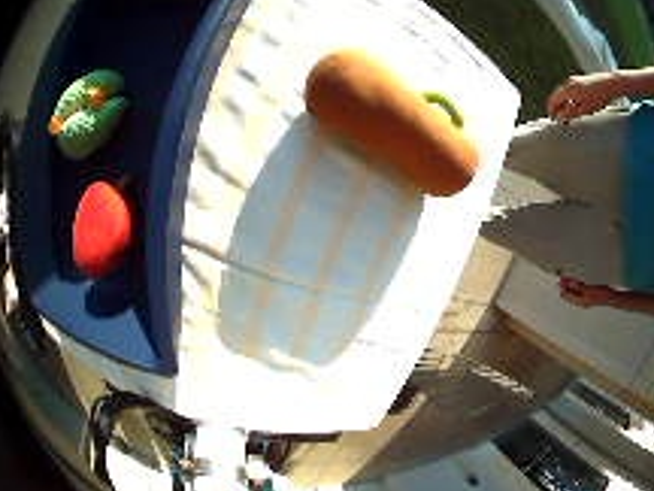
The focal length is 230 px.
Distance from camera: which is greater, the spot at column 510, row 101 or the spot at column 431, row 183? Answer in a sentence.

From the camera's viewpoint, the farther of the spot at column 510, row 101 and the spot at column 431, row 183 is the spot at column 510, row 101.

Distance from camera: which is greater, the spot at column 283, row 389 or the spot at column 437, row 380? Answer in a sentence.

From the camera's viewpoint, the farther of the spot at column 283, row 389 and the spot at column 437, row 380 is the spot at column 437, row 380.

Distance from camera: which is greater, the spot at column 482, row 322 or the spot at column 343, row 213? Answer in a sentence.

From the camera's viewpoint, the farther of the spot at column 482, row 322 and the spot at column 343, row 213 is the spot at column 482, row 322.

